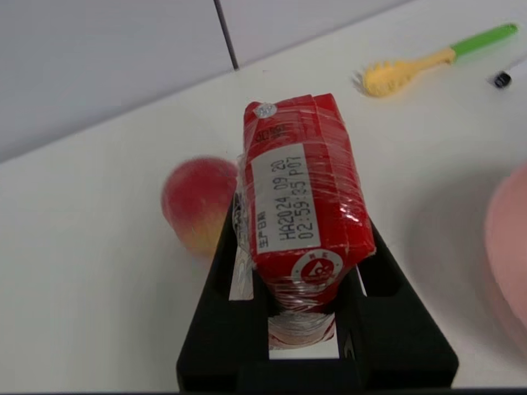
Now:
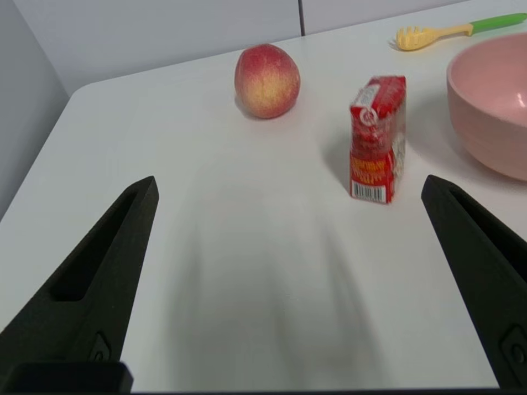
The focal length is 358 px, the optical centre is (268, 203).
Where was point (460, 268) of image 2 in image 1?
on the gripper
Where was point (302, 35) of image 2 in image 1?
[235, 68]
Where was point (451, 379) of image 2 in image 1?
out of view
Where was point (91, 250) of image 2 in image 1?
on the gripper
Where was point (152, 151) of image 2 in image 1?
[70, 329]
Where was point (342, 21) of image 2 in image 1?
[284, 41]
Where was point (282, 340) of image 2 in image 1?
out of view
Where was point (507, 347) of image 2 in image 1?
on the gripper
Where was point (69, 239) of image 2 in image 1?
out of view
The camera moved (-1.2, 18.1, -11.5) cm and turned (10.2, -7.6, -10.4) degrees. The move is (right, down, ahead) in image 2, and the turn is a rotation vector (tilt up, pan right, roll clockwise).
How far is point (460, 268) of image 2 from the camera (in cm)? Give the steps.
In image 1: it moves with the camera, so can't triangulate
Depth ≈ 10.0 cm
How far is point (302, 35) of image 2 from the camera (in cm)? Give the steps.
In image 1: (235, 68)
Lens distortion: small
Corrected for the turn = (235, 68) rotated by (-10.2, 7.6, 10.4) degrees = (301, 137)
Parallax in y = 137 - 35 = 102 px
Pixels from centre = 137 - 203 = -66 px
Depth = (focal length × move down - pixels from centre × move ahead) / parallax = (358 × 18.1 - (-66) × (-11.5)) / 102 = (6479.8 - 759) / 102 = 5720.8 / 102 = 56.1 cm
